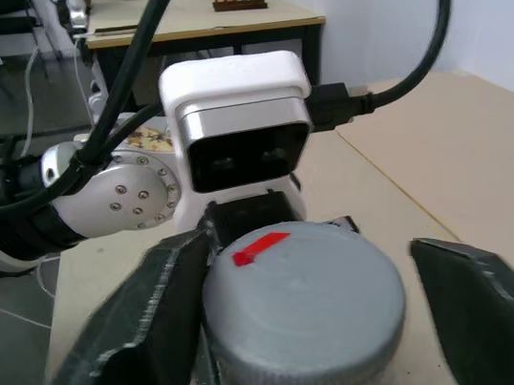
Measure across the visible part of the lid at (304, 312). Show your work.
True span ~ 4.5 cm
Opposite edges: (203, 312), (404, 312)
Apparent span = 404 - 203 = 201 px
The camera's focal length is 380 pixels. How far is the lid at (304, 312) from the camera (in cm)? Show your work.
Depth = focal length * true span / apparent span = 380 * 4.5 / 201 = 8.5 cm
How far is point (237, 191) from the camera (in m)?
0.15
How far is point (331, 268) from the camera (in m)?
0.09
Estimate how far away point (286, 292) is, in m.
0.09
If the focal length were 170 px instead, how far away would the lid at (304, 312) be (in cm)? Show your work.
Depth = focal length * true span / apparent span = 170 * 4.5 / 201 = 3.8 cm
